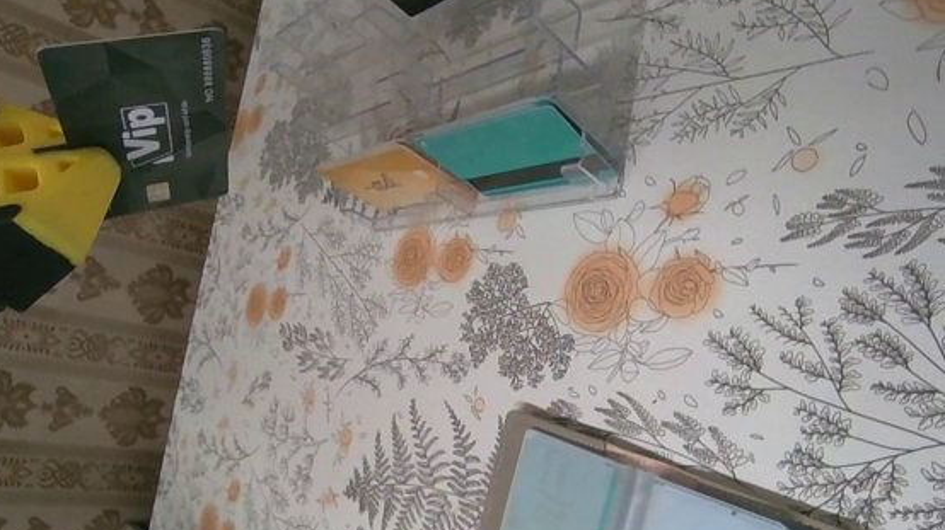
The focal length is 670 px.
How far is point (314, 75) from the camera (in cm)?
40.7
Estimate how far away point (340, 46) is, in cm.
38.2
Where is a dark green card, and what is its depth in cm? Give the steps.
Pixel: (145, 106)
Opposite edges: (65, 133), (229, 114)
Apparent size = √((229 − 65)² + (133 − 114)²) = 165 px
True size ≈ 5.4 cm
Depth = focal length × true size ÷ apparent size = 670 × 5.4 ÷ 165 = 21.9 cm
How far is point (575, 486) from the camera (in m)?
0.294
